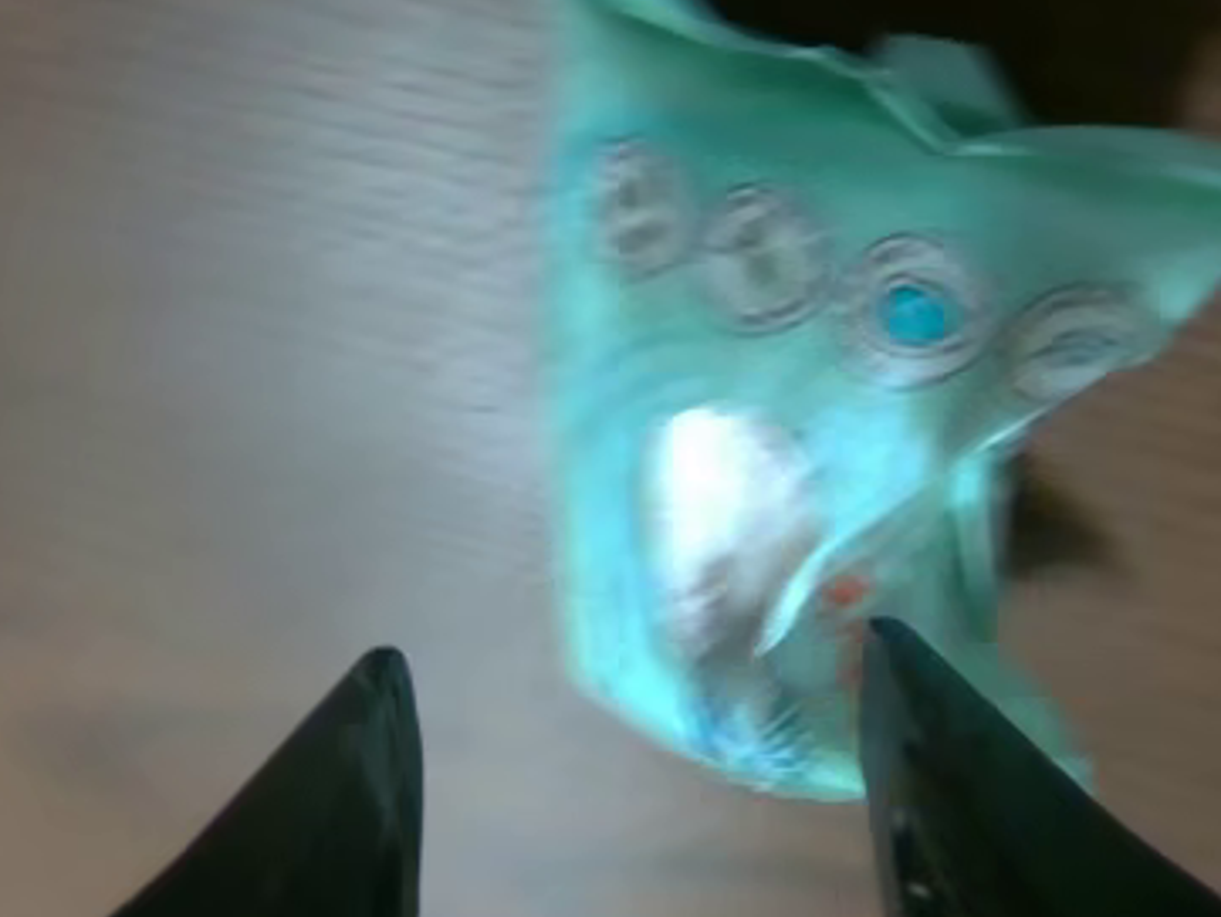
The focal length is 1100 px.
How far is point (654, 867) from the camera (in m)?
0.228
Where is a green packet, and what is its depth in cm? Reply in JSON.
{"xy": [864, 265], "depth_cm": 10.3}
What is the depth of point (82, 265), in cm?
16.6
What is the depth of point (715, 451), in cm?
11.5
